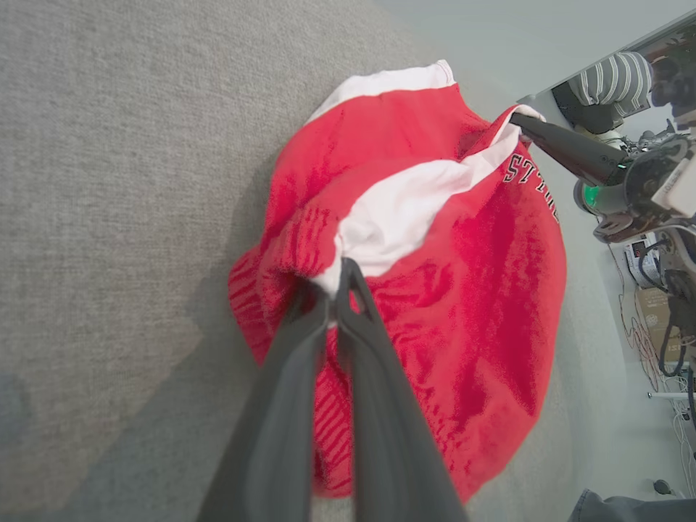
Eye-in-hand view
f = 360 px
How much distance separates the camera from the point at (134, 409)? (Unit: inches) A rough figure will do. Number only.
4
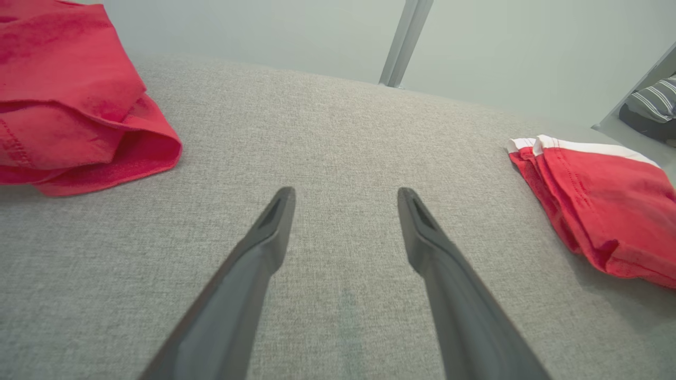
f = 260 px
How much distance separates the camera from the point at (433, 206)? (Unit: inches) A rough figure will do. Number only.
8
